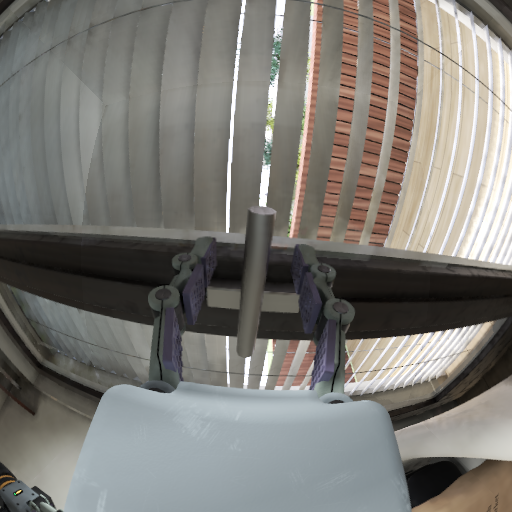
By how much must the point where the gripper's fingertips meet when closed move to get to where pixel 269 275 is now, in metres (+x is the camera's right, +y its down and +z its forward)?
(0.016, 0.013, 0.093)

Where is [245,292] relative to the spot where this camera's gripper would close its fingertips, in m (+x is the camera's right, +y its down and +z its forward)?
(-0.006, 0.017, 0.006)

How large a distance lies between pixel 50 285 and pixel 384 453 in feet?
1.35

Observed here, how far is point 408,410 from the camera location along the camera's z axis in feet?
1.80

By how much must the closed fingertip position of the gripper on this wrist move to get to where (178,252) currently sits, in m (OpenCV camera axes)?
(-0.081, -0.011, 0.086)

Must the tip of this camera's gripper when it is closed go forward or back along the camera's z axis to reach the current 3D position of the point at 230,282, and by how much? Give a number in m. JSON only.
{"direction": "forward", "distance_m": 0.089}

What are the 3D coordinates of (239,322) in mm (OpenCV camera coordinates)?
(-13, 51, 166)

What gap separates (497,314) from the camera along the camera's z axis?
0.873ft

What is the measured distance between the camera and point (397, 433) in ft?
1.08

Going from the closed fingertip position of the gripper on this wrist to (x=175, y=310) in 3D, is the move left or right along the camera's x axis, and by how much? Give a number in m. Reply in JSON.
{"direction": "left", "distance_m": 0.034}

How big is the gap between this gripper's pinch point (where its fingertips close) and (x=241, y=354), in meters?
0.09

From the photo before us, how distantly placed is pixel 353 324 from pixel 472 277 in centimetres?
22.7

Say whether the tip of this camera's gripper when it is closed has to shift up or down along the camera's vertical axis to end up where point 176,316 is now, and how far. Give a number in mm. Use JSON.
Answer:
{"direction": "down", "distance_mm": 20}

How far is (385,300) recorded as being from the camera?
0.782 feet

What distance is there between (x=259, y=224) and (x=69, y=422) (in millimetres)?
1152

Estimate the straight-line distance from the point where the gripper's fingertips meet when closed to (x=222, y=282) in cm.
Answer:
9.6

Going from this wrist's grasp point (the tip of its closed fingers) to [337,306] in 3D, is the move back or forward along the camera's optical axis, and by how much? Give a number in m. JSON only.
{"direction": "back", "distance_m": 0.046}

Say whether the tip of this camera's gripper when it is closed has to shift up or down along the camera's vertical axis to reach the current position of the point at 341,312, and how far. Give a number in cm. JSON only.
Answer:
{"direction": "down", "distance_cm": 1.7}

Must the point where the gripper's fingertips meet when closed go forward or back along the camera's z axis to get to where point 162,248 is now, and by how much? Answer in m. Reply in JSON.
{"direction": "forward", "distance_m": 0.091}

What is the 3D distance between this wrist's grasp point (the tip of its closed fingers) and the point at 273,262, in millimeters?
89
